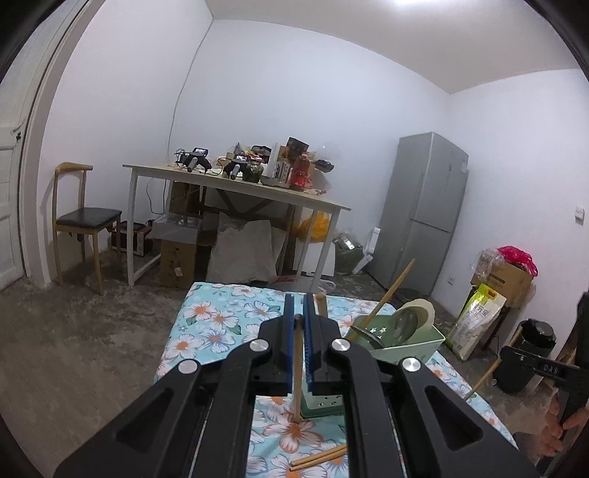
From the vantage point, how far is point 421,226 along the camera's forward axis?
1.867 meters

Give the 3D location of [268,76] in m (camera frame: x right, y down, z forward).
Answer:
(-0.289, -1.844, 1.912)

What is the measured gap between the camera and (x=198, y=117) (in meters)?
1.975

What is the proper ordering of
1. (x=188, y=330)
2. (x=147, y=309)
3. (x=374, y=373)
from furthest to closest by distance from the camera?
(x=147, y=309) > (x=188, y=330) > (x=374, y=373)

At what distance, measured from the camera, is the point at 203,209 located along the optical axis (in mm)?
1966

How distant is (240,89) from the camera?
6.326 ft

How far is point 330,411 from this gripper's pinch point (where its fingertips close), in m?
0.225

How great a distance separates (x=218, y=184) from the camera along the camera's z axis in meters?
1.000

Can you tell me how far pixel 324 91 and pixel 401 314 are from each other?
2.489 m

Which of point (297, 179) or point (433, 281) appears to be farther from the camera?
point (433, 281)

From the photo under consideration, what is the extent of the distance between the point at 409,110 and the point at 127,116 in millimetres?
2934

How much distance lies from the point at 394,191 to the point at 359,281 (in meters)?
1.032

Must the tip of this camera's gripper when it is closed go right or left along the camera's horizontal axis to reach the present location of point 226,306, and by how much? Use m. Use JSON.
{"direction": "left", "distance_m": 0.143}

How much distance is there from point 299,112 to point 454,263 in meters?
2.281

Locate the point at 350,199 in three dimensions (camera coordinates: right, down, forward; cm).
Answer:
(59.2, -52.4, 234.2)

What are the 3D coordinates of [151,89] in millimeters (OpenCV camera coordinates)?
(-1301, -1431, 1353)

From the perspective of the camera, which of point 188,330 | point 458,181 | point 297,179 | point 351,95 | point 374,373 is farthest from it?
point 351,95

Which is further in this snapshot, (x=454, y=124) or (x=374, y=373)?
(x=454, y=124)

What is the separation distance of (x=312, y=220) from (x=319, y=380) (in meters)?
1.607

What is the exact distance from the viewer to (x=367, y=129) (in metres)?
2.148

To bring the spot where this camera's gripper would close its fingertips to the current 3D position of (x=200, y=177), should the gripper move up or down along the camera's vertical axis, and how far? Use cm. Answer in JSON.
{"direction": "up", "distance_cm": 37.2}

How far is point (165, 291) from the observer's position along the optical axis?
4.001ft

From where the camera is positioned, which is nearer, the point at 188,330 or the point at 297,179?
the point at 188,330

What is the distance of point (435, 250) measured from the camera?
1.976m

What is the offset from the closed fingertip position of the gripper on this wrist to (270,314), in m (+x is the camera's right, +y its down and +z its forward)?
(-0.050, 0.102, 0.317)

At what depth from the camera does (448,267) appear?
204.2cm

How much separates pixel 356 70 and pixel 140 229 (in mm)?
2772
